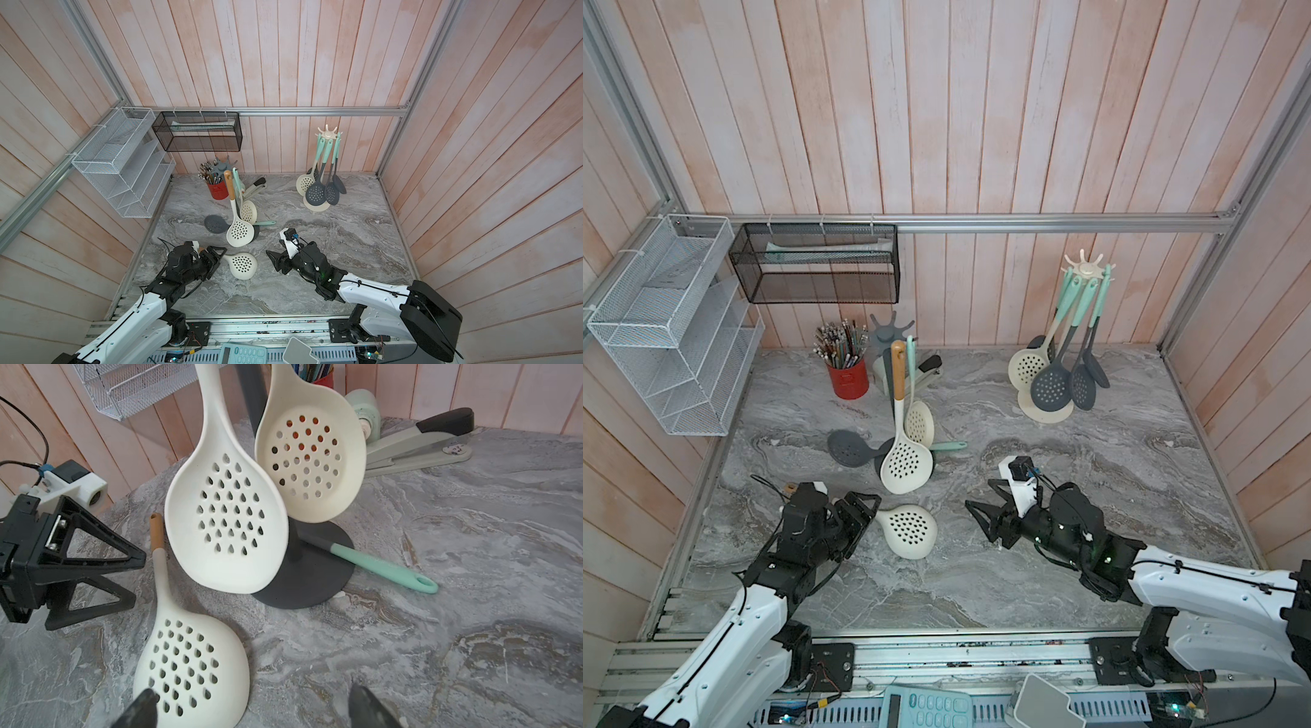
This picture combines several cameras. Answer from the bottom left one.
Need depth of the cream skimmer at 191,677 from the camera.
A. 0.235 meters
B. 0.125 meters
A
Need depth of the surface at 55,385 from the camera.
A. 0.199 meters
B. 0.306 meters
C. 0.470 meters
C
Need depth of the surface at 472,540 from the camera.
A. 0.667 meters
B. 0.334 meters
B
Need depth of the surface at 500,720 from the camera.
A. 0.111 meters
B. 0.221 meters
B
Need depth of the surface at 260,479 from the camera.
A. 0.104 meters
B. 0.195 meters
B
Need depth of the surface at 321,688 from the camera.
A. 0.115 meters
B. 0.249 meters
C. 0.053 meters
B
